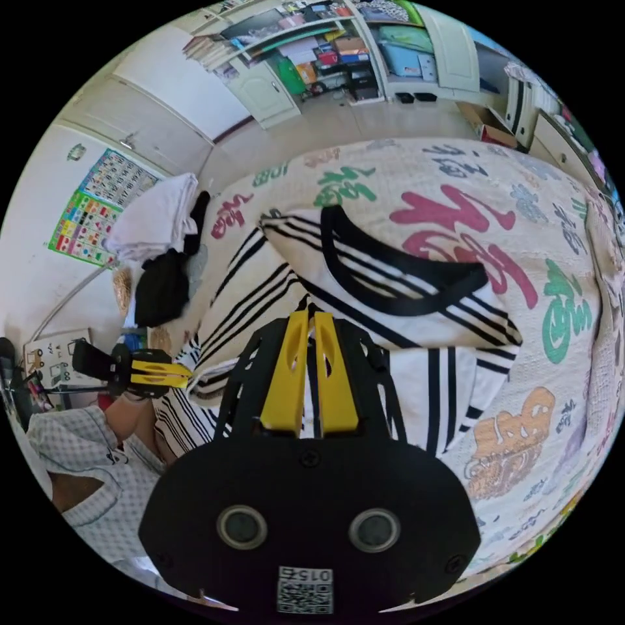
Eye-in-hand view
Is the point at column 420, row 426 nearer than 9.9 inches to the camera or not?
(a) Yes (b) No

(a)

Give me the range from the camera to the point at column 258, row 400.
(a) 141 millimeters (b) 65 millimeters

(b)

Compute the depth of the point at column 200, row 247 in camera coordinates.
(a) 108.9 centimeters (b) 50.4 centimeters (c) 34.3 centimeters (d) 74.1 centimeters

(c)

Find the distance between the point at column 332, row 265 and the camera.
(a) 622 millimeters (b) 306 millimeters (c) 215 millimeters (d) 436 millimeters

(c)

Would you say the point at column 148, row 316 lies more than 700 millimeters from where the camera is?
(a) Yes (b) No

(b)

